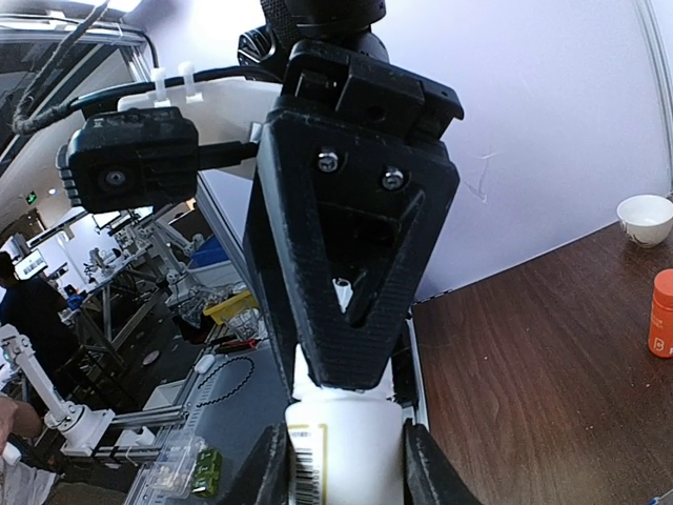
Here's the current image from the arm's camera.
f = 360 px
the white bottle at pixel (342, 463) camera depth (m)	0.07
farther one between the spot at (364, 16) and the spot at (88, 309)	spot at (88, 309)
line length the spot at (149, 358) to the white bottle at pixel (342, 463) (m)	3.57
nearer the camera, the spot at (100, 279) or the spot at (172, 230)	spot at (172, 230)
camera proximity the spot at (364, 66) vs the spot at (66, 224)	spot at (364, 66)
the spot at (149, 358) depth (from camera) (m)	2.98
